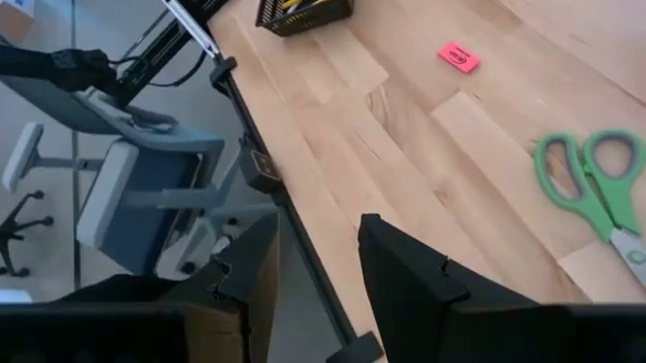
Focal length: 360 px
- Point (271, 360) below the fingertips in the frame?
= yes
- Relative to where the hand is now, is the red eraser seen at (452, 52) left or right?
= right
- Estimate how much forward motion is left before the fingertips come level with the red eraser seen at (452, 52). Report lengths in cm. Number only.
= 34.0
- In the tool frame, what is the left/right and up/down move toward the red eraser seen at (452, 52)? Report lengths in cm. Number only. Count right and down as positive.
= 18.0, -3.3
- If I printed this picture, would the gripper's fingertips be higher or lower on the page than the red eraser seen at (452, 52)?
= lower
